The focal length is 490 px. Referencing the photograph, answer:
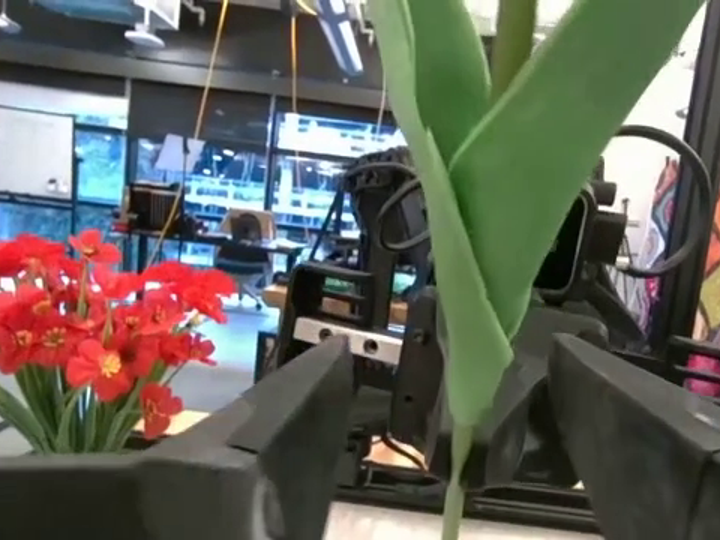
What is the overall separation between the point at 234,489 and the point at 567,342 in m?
0.071

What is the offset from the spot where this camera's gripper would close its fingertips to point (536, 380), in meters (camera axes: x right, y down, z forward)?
(0.030, 0.012, 0.027)

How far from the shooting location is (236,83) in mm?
4426

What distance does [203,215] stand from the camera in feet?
14.877

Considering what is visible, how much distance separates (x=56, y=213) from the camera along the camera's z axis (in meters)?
4.757

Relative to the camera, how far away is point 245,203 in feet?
14.718

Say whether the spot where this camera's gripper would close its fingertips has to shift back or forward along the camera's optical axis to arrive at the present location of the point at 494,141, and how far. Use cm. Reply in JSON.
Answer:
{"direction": "back", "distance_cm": 2.2}

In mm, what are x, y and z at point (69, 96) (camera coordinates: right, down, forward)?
(-2589, -1556, 4597)

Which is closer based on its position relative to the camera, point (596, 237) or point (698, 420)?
point (698, 420)

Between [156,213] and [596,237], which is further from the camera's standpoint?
[156,213]

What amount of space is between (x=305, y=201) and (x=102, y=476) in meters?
4.494

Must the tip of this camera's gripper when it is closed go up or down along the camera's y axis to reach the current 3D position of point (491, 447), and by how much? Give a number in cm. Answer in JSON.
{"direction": "down", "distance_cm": 2.1}

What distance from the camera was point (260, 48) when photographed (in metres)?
4.373

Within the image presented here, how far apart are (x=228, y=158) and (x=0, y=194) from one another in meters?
2.143

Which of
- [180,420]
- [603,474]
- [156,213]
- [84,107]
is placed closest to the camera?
[603,474]

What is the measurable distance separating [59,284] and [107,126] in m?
4.926

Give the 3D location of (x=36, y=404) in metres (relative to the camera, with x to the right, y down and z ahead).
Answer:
(-0.213, 0.089, 0.340)

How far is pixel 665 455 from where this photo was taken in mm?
62

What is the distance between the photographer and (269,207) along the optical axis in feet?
14.781

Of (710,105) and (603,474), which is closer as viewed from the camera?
(603,474)

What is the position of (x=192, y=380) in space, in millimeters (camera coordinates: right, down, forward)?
(-1034, 688, 3125)

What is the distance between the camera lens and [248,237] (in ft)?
14.821

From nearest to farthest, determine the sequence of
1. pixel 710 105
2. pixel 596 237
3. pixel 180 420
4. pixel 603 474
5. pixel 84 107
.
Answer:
pixel 603 474 → pixel 596 237 → pixel 710 105 → pixel 180 420 → pixel 84 107

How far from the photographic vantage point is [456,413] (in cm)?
11.0

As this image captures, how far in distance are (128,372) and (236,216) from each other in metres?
4.347

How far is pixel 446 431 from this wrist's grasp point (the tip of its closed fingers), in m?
0.018

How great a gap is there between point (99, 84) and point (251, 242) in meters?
1.958
